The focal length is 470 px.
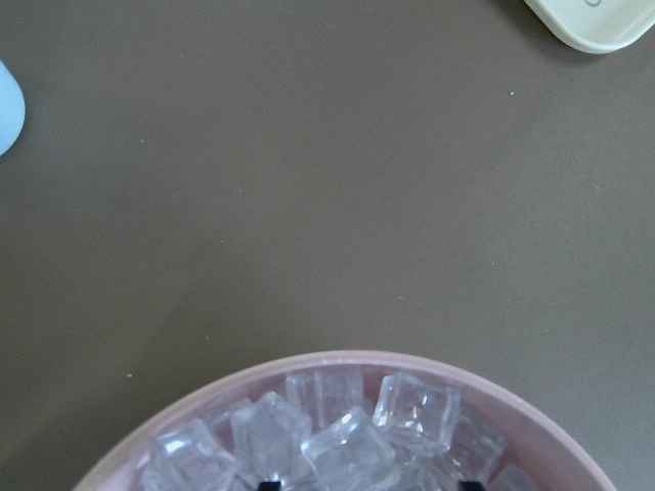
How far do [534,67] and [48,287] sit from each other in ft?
0.926

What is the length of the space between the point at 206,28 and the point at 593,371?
0.902 ft

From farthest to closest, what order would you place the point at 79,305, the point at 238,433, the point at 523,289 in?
the point at 523,289, the point at 79,305, the point at 238,433

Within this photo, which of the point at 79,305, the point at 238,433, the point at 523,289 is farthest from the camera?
the point at 523,289

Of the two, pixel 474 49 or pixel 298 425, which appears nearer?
pixel 298 425

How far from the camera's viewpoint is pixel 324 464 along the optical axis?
163mm

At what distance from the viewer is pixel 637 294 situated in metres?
0.260

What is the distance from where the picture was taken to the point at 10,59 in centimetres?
23.7

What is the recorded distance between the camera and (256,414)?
0.165 m

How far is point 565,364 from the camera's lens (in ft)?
0.821

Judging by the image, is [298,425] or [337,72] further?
[337,72]

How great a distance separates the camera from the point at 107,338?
0.227 metres

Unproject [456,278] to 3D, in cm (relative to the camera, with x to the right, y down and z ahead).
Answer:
(6.8, 1.8, 24.9)

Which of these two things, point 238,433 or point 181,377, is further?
point 181,377

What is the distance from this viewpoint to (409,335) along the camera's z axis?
0.243 meters

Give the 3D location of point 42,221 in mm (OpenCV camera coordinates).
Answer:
(-139, -11, 230)

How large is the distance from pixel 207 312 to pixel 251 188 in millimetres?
66

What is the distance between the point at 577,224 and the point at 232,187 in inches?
7.40

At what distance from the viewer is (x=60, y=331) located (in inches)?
8.84

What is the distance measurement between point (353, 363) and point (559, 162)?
178 mm

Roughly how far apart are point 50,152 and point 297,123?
0.405 ft

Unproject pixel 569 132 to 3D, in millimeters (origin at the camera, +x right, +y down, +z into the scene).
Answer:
(136, -63, 266)

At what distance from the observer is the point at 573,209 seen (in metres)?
0.261
